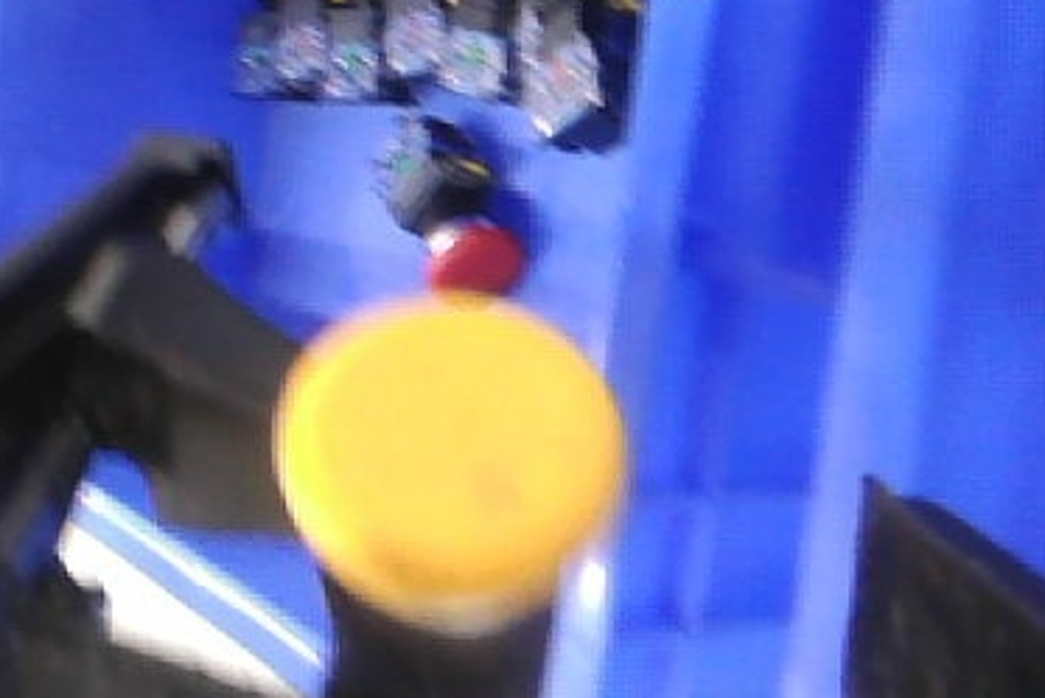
| the yellow button at 449,433 grasp width (centimetres) | 3.8 |
